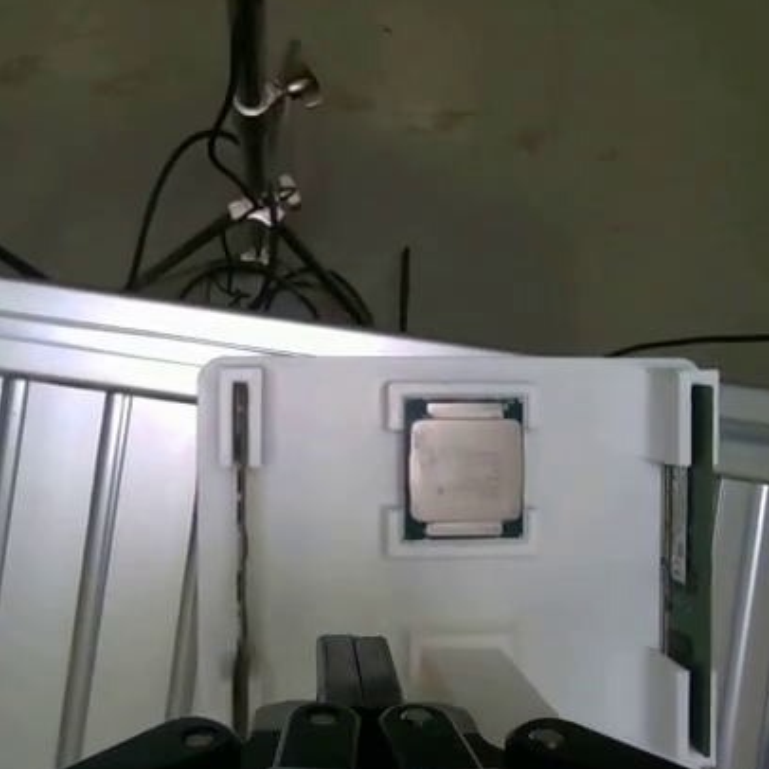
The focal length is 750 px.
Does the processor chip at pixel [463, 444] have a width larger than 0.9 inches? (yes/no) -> Yes
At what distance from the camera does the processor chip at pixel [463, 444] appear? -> 10.8 inches
